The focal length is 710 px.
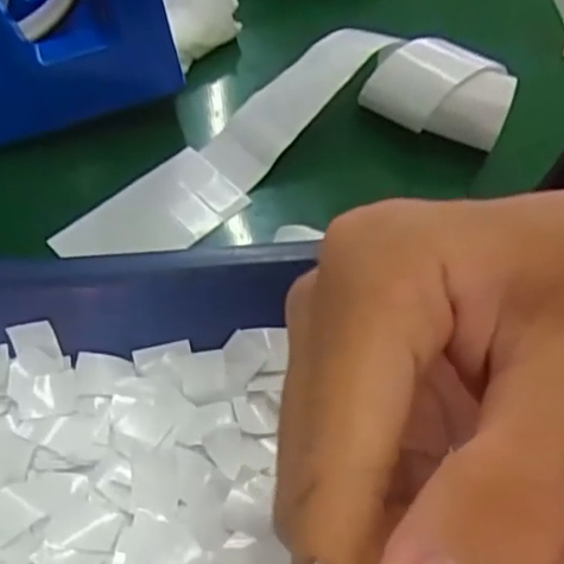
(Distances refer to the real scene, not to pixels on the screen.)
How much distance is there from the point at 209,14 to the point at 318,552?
274 mm

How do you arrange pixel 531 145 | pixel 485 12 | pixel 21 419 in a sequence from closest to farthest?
1. pixel 21 419
2. pixel 531 145
3. pixel 485 12

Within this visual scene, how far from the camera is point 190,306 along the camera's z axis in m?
0.241

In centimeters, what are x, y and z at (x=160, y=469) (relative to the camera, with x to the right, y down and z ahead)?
(-3.9, 6.0, 22.1)

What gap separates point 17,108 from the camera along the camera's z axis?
286 mm

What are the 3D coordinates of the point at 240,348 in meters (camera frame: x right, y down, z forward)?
(-0.015, 0.023, 0.244)

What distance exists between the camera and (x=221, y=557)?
0.664ft

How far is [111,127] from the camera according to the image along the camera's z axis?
307 millimetres

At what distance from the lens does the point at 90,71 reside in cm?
28.4

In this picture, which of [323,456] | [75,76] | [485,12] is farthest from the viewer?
[485,12]

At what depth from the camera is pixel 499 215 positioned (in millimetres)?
139

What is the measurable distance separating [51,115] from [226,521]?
0.184 m

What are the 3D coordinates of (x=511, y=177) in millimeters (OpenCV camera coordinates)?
(99, -45, 324)

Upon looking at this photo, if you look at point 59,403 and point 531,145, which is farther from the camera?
point 531,145

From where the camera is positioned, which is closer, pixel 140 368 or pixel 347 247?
pixel 347 247

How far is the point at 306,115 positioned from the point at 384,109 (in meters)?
0.035

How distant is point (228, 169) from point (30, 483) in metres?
0.153

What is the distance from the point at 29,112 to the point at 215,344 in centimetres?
13.0

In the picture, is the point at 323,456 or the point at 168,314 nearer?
the point at 323,456

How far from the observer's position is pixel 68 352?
0.240 m

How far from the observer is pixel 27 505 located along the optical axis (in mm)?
206

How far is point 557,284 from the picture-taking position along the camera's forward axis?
0.131m

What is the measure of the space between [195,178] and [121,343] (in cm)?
8.8
